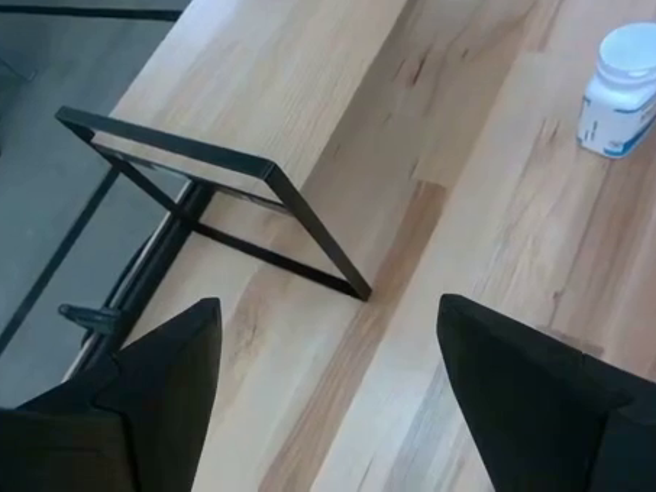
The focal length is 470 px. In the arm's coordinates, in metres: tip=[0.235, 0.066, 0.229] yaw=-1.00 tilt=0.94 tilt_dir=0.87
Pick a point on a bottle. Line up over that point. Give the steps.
Bottle: pixel (636, 64)
Spot straight below the gripper: (442, 443)
Gap right in the picture ≈ 0.155 m
Gap up in the picture ≈ 0.192 m
Picture right, in the arm's axes = (cos(yaw), sin(yaw)) = (cos(-1.00), sin(-1.00)) = (0.540, -0.841)
Picture up, in the arm's axes = (-sin(yaw), cos(yaw)) = (0.841, 0.540)
Move = gap right × picture right + gap up × picture up = 0.155 × (0.540, -0.841) + 0.192 × (0.841, 0.540) = (0.245, -0.027) m
Goal = tip + move = (0.235, 0.066) + (0.245, -0.027) = (0.480, 0.039) m
Distance to move = √(0.245² + (-0.027)²) = 0.246 m
Lined up to begin with (within 0.02 m)? 0.246 ≥ 0.02, so no
